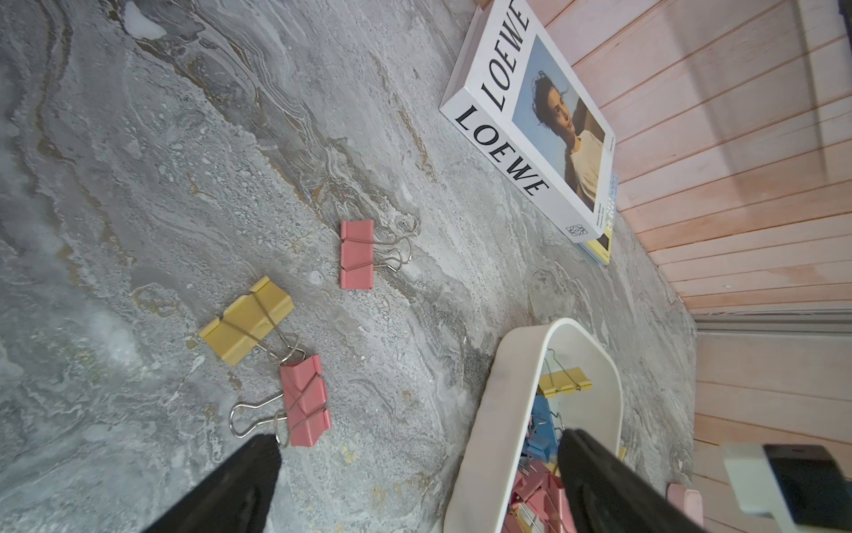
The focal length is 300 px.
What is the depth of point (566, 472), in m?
0.09
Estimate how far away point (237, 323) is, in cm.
18.1
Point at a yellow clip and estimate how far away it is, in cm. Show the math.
Position in the image: (244, 319)
Edge pixels: (232, 303), (264, 336)
Span in pixels = sqrt((264 - 232)**2 + (336 - 303)**2) = 46 px
Real span ~ 2.7 cm
Distance from the camera = focal length * real span / span in pixels = 300 * 2.7 / 46 = 17.6 cm
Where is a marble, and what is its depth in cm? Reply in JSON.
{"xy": [193, 150], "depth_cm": 19.0}
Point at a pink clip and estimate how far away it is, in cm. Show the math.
Position in the image: (306, 396)
Edge pixels: (284, 404), (327, 398)
Span in pixels = sqrt((327 - 284)**2 + (404 - 398)**2) = 43 px
Real span ~ 2.8 cm
Distance from the camera = focal length * real span / span in pixels = 300 * 2.8 / 43 = 19.5 cm
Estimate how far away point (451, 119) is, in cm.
31.7
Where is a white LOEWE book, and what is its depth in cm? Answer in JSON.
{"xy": [519, 104], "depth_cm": 32.5}
